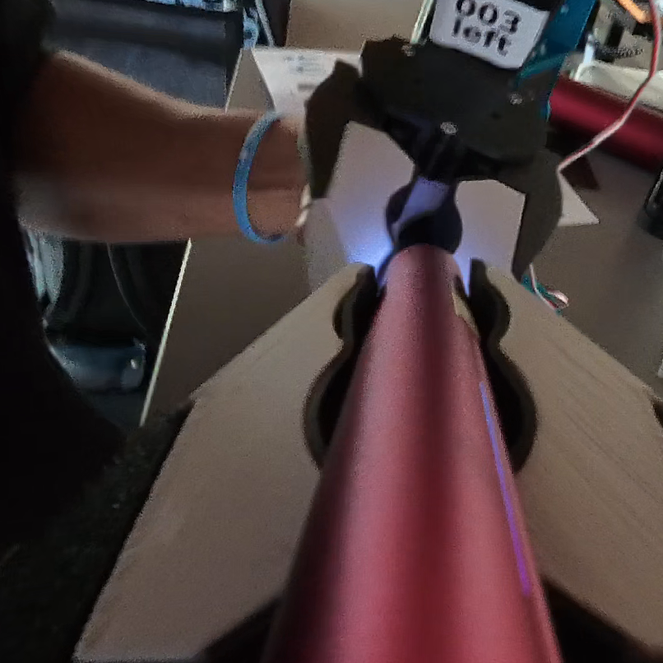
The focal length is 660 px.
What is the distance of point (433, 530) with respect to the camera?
6.0cm

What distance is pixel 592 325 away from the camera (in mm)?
521

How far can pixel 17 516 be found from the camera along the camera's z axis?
289mm

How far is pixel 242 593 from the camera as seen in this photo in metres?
0.07
